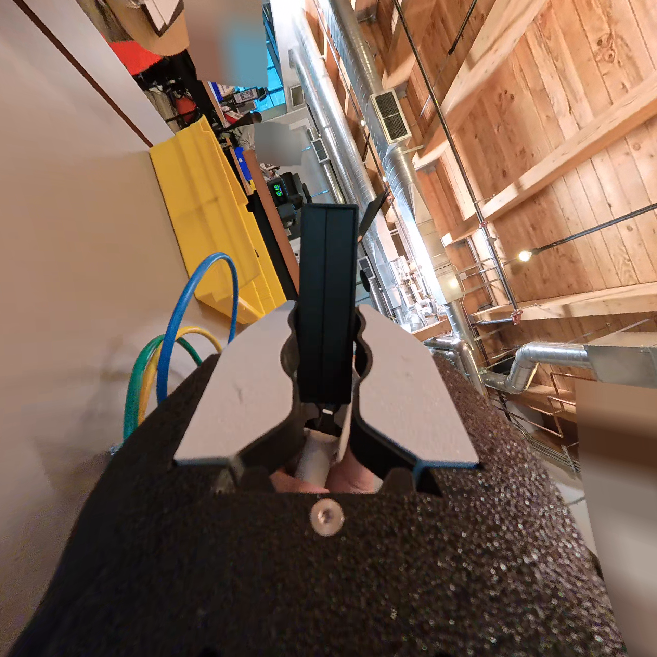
Operator: Which one is deeper in the image, the surface at (630, 272) or the surface at (461, 341)?
Robot: surface at (461, 341)
Operator: Work out which of the surface at (647, 160) and the surface at (407, 156) is closer to the camera.
Robot: surface at (647, 160)
Operator: What is the depth value of the surface at (503, 421)? Use cm.
Robot: 7
Operator: Is the distance from the camera to the surface at (499, 240) greater than the distance to the surface at (535, 137)? True or false?
Robot: True
